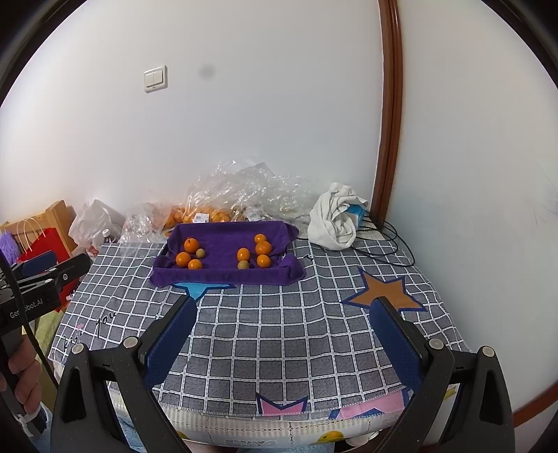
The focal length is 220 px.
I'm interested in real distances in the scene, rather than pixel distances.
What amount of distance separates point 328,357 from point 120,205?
36.22 inches

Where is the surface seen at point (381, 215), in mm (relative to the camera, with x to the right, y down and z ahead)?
(384, -87, 778)

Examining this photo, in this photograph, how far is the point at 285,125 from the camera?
0.63m

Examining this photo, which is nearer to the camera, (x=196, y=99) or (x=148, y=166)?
(x=196, y=99)

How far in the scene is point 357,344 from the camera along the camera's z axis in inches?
13.14

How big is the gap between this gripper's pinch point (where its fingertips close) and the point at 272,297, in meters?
0.32

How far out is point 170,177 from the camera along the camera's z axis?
68.4 cm

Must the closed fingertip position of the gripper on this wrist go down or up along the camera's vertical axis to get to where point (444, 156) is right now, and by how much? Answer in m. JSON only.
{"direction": "up", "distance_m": 0.247}

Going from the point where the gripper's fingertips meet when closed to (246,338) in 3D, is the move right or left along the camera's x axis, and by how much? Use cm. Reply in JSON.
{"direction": "left", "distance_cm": 6.6}

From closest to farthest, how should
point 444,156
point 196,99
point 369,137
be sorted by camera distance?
point 444,156 < point 196,99 < point 369,137

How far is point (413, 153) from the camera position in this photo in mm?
545

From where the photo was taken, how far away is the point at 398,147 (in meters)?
0.62

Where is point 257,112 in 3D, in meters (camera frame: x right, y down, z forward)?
(-0.082, -0.399, 0.602)

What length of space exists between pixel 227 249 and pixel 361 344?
403 millimetres

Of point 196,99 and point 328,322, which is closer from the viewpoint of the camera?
point 328,322

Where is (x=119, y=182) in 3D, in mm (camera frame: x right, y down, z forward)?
(-656, -221, 659)

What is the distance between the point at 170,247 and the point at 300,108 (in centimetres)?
57.9

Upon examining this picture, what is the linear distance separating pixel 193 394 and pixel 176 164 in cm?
69.3

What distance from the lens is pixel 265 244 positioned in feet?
1.75

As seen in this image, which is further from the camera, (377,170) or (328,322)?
(377,170)

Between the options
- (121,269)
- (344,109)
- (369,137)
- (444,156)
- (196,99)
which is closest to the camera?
(444,156)

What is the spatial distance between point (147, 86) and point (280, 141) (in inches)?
20.67

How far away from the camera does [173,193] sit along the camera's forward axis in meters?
0.72

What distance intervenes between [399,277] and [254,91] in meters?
0.69

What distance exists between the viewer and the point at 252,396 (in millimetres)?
264

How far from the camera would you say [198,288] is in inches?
17.84

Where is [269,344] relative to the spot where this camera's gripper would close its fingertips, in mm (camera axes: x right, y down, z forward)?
(-25, 150, 213)
